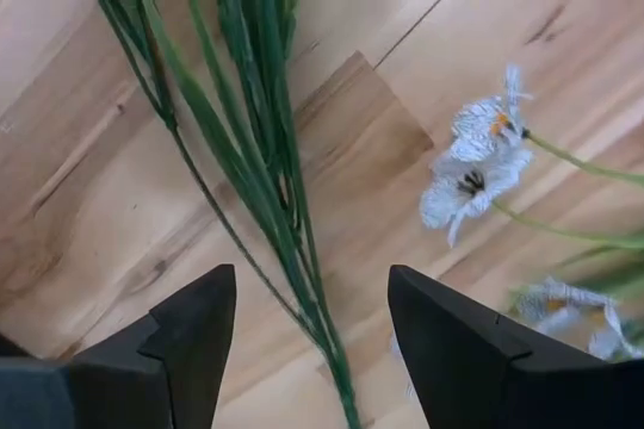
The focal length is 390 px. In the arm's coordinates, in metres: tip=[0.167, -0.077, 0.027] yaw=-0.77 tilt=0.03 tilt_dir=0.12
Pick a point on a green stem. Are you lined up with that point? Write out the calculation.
Green stem: pixel (254, 179)
Spot straight below the gripper: (305, 230)
Offset right in the image ≈ -0.019 m
Offset up in the image ≈ 0.022 m
Image right, in the arm's axes = (cos(yaw), sin(yaw)) = (cos(-0.77), sin(-0.77)) = (0.718, -0.696)
Image up, in the arm's axes = (-sin(yaw), cos(yaw)) = (0.696, 0.718)
Move = offset right × image right + offset up × image up = -0.019 × (0.718, -0.696) + 0.022 × (0.696, 0.718) = (0.002, 0.029) m
Goal = tip + move = (0.167, -0.077) + (0.002, 0.029) = (0.169, -0.048) m
Distance to move = √(0.002² + 0.029²) = 0.029 m
Lined up (within 0.02 m)? 0.029 ≥ 0.02, so no
